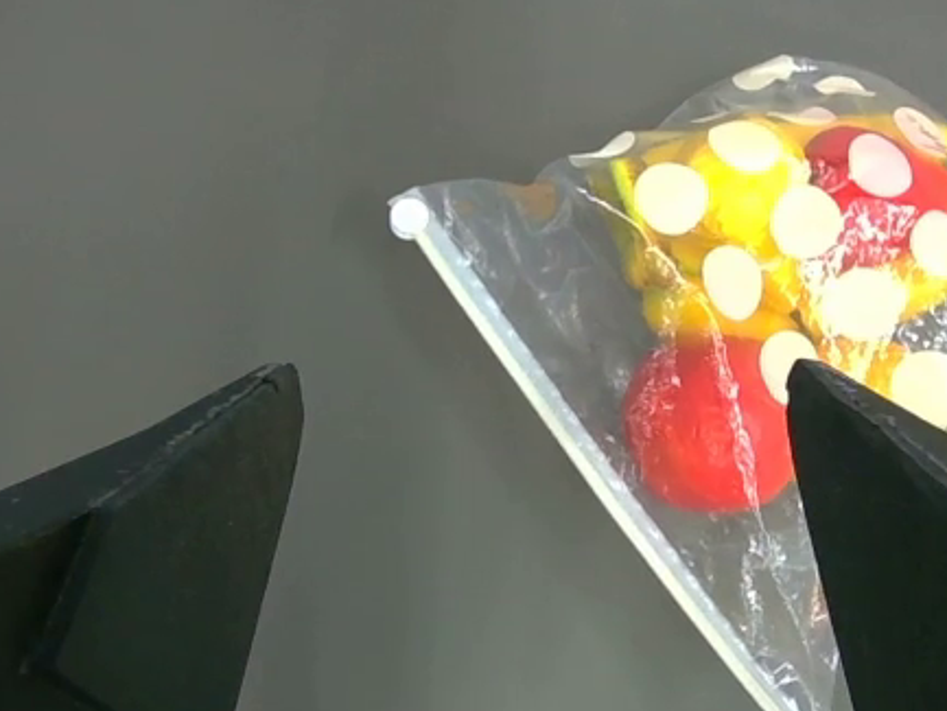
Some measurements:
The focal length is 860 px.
left or right the bag at (803,215): right
